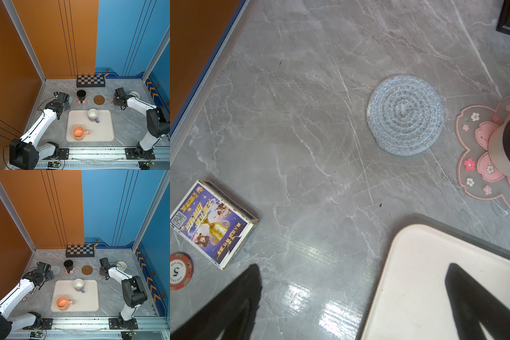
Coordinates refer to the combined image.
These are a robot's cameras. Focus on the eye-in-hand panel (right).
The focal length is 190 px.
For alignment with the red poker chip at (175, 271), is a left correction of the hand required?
yes

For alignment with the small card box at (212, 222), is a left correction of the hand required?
yes

